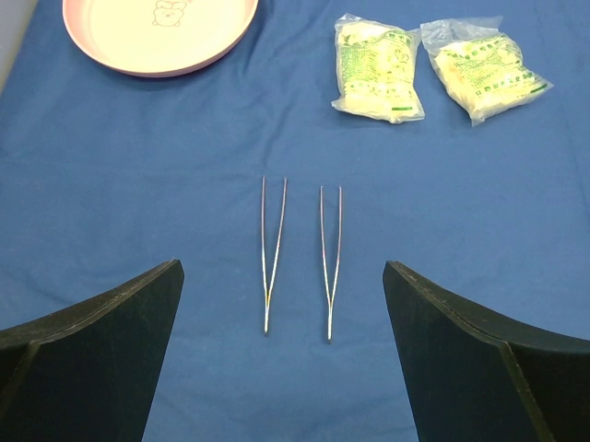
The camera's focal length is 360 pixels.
Does the camera see the spot at (68, 87) from a shorter distance than the spot at (62, 367)?

Nope.

How far into the scene is the spot at (120, 146), counting from the camera?

Approximately 34.2 centimetres.

What's the distance between the spot at (208, 395) and the spot at (68, 87)?

Approximately 33.1 centimetres.

Depth of the spot at (208, 395) from the viewer?

Approximately 27.4 centimetres.

Depth of the spot at (313, 242) from the viewer?

Approximately 31.1 centimetres.

So how far away from us is the spot at (552, 322) in this picture?

Approximately 29.0 centimetres.

Estimate depth: the spot at (317, 168).

Approximately 33.3 centimetres.

